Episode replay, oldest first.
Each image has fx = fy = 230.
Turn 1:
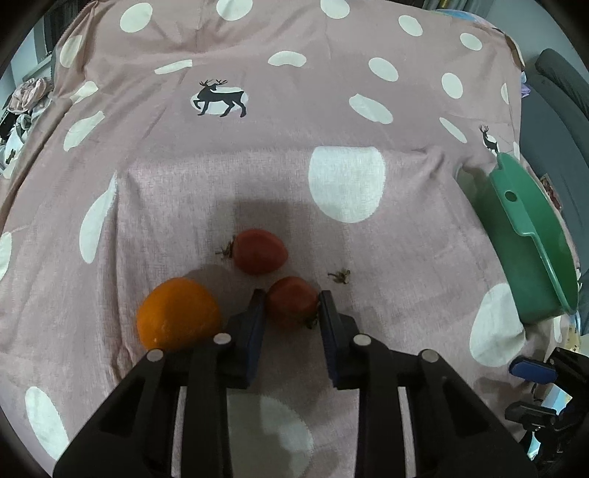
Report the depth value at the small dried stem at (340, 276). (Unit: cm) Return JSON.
{"estimate_cm": 14.1}
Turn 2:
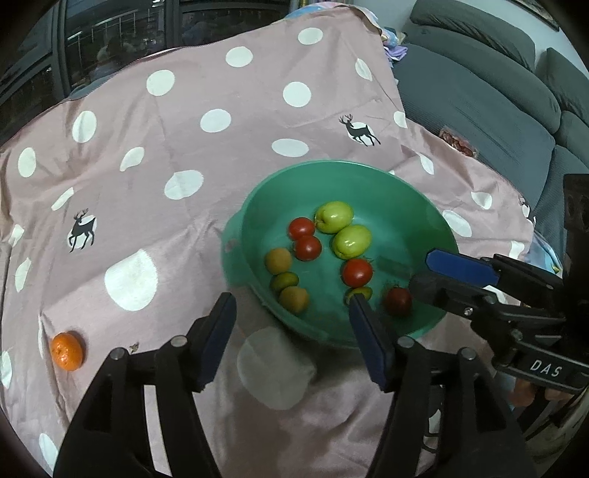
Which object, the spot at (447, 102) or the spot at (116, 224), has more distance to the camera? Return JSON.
{"estimate": "spot at (447, 102)"}
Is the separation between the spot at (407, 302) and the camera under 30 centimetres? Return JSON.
{"estimate": true}
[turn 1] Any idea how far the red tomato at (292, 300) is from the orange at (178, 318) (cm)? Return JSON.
{"estimate_cm": 5.3}
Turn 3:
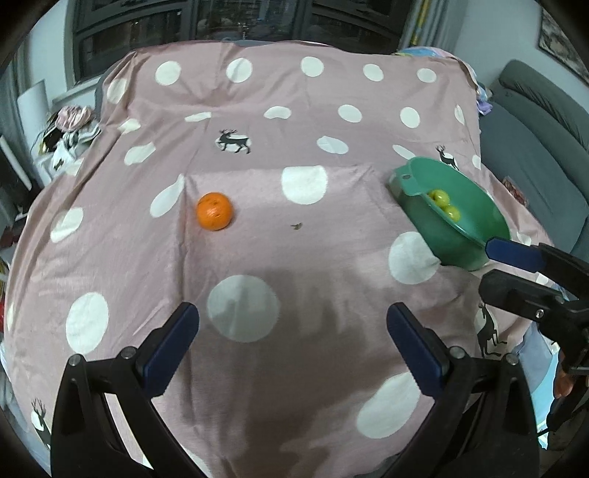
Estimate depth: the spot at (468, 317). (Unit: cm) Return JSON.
{"estimate_cm": 18.0}
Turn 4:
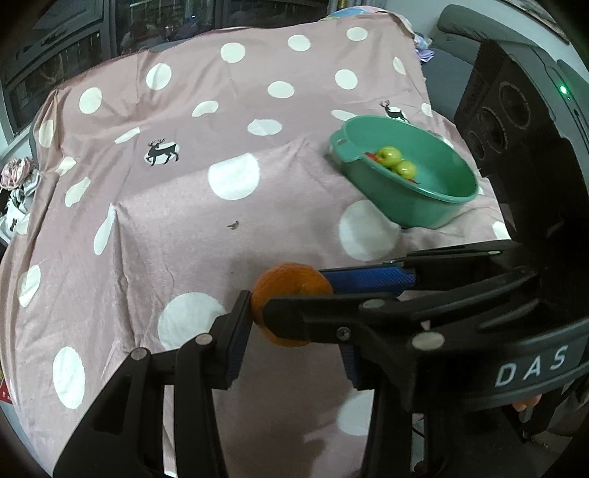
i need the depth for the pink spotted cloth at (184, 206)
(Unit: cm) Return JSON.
{"estimate_cm": 24.7}
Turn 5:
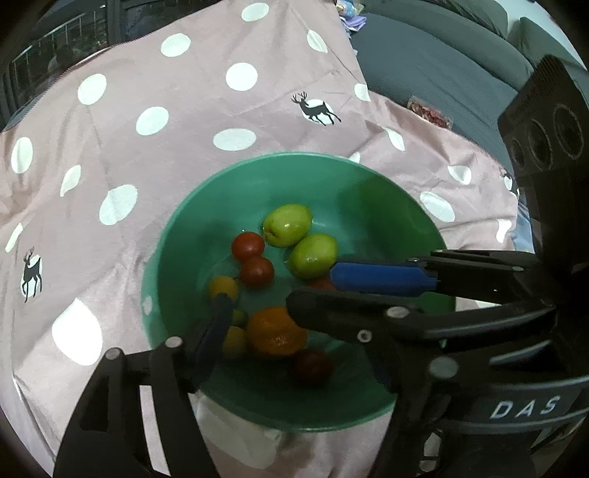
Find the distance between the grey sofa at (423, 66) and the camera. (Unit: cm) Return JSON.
{"estimate_cm": 41.0}
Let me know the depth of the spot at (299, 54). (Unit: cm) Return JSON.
{"estimate_cm": 36.4}
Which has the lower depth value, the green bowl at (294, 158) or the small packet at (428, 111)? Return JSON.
{"estimate": "green bowl"}
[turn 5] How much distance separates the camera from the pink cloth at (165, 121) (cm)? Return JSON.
{"estimate_cm": 32.3}
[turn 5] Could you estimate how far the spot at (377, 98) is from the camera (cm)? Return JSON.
{"estimate_cm": 46.7}
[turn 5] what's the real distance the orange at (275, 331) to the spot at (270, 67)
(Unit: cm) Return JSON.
{"estimate_cm": 48.4}
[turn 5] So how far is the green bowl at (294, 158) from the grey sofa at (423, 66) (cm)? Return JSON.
{"estimate_cm": 58.6}
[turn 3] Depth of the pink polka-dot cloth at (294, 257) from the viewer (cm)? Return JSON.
{"estimate_cm": 24.6}
